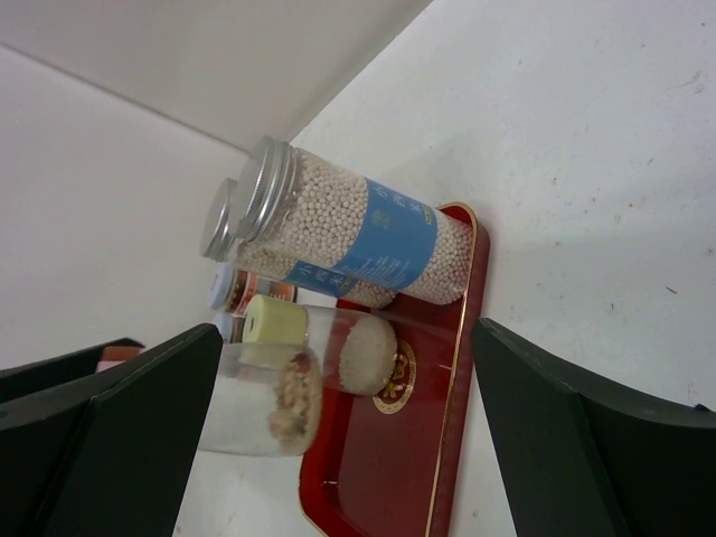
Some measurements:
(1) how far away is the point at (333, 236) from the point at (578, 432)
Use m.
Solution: 0.176 m
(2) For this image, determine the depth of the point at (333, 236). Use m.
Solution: 0.236 m
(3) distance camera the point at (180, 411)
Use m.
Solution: 0.117 m
